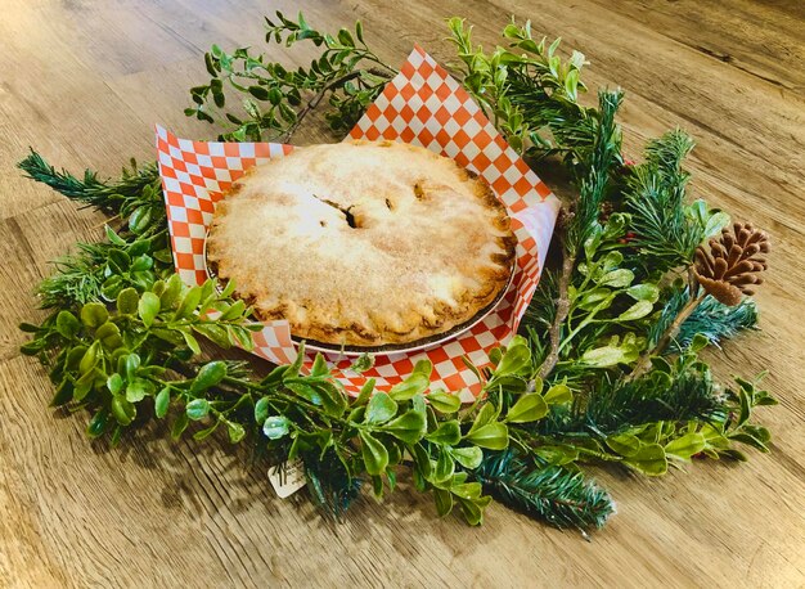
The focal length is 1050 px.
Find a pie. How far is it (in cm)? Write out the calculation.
Position in the image: (363, 242)
Endpoints: (208, 237), (512, 250)
Apparent span = sqrt((512 - 208)^2 + (250 - 237)^2) = 304 px
Actual span: about 23.7 cm
Distance = focal length * actual span / apparent span = 1050 * 23.7 / 304 = 81.9 cm
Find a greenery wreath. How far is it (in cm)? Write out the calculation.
Position in the image: (534, 383)
Endpoints: (40, 291), (755, 322)
Apparent span = sqrt((755 - 40)^2 + (322 - 291)^2) = 716 px
Actual span: about 50.0 cm
Distance = focal length * actual span / apparent span = 1050 * 50.0 / 716 = 73.3 cm
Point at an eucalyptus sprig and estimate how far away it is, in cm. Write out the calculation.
Position in the image: (291, 88)
Endpoints: (185, 111), (386, 64)
Apparent span = sqrt((386 - 185)^2 + (111 - 64)^2) = 206 px
Actual span: about 19.9 cm
Distance = focal length * actual span / apparent span = 1050 * 19.9 / 206 = 101.4 cm
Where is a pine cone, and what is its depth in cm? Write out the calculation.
Position in the image: (732, 262)
Endpoints: (710, 293), (758, 229)
Apparent span = sqrt((758 - 710)^2 + (293 - 229)^2) = 80 px
Actual span: about 5.5 cm
Distance = focal length * actual span / apparent span = 1050 * 5.5 / 80 = 72.2 cm
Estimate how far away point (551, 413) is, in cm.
71.4
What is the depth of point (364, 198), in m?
0.861
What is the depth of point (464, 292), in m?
0.801
